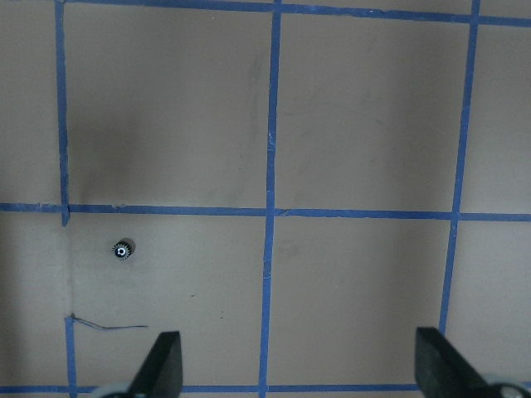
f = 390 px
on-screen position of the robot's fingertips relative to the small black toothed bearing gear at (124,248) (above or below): Below.
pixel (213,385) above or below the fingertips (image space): Below.
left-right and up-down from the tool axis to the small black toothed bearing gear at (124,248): 18.6 cm left and 3.6 cm down.
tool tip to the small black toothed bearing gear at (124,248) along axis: 30.6 cm.
